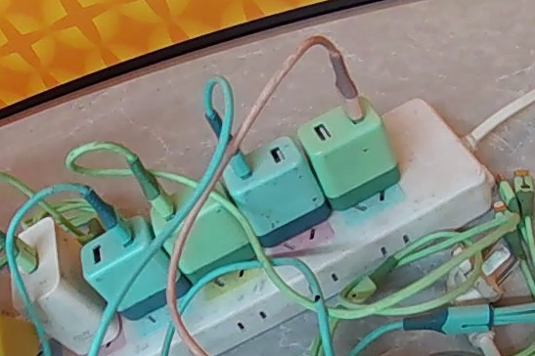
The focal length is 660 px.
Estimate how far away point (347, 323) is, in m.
0.332
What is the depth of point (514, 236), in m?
0.304
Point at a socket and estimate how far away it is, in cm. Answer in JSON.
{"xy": [442, 189], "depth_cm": 31.1}
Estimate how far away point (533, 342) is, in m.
0.264
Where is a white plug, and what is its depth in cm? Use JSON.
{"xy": [68, 306], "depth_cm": 33.7}
